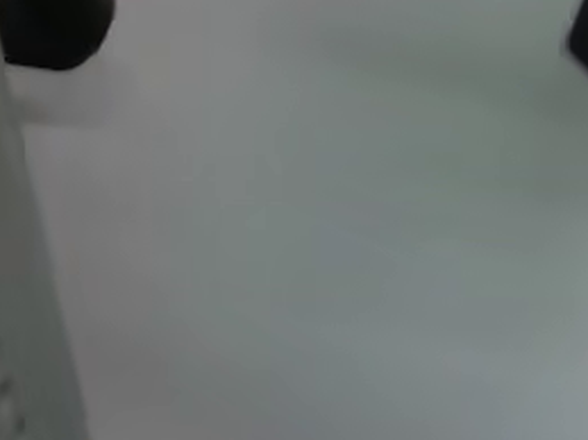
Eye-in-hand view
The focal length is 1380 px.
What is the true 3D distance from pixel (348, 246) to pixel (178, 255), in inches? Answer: 1.4 inches
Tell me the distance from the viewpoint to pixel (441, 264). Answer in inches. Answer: 11.8 inches
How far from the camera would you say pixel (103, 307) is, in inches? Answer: 11.7 inches
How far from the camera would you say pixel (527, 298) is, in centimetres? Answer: 29.5 centimetres
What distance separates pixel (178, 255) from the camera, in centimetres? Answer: 30.3 centimetres
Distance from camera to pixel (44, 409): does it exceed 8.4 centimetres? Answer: yep
